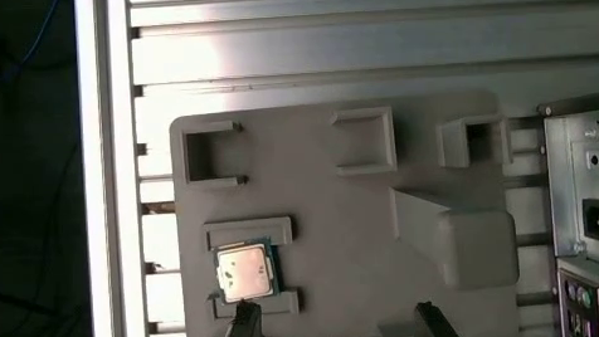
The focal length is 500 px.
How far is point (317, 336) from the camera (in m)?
0.323
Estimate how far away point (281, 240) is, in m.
0.315
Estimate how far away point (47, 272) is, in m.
1.136
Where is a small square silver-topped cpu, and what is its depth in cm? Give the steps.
Position in the image: (247, 277)
Opposite edges: (218, 276), (272, 266)
Apparent size = √((272 − 218)² + (276 − 266)²) = 55 px
Physical size ≈ 3.4 cm
Distance from the camera = focal length × physical size ÷ apparent size = 500 × 3.4 ÷ 55 = 30.9 cm
